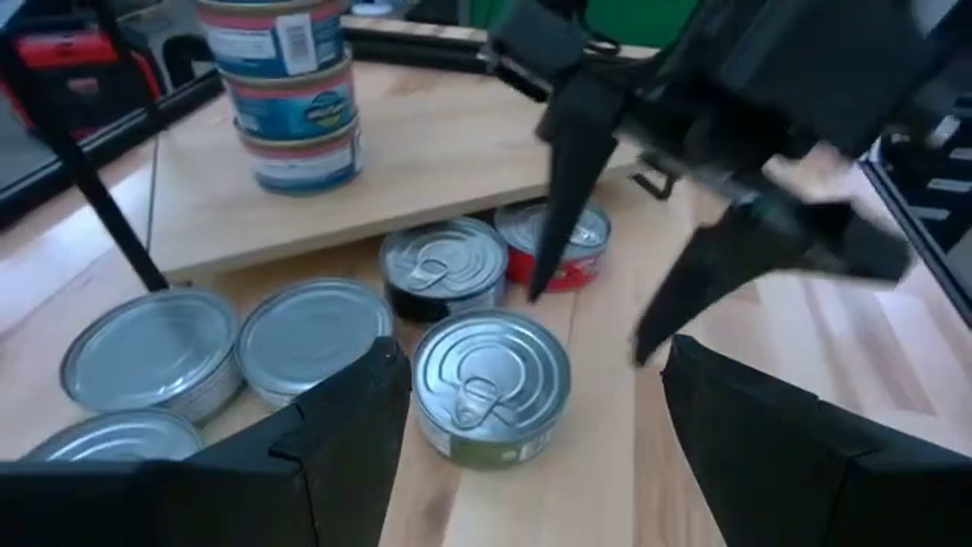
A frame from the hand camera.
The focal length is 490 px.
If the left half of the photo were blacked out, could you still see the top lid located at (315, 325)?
No.

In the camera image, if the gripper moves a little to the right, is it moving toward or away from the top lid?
Away from.

